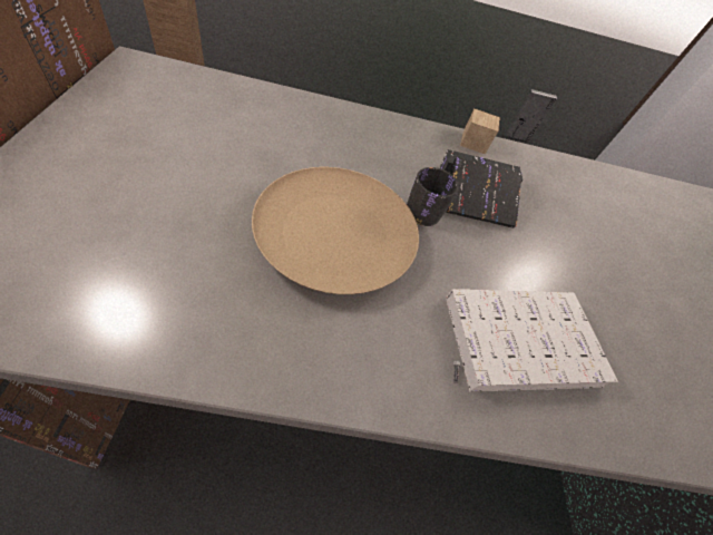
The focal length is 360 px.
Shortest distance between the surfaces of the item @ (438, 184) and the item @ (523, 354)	13.0cm
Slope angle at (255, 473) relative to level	0°
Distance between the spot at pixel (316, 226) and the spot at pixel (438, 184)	20.9cm
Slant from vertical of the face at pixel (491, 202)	66°
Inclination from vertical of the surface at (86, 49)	0°
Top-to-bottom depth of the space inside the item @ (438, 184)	6.2cm
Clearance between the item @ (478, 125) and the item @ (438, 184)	19.8cm
